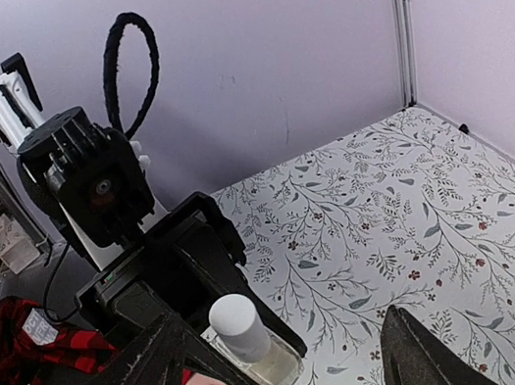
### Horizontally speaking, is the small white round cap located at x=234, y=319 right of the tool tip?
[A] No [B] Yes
A

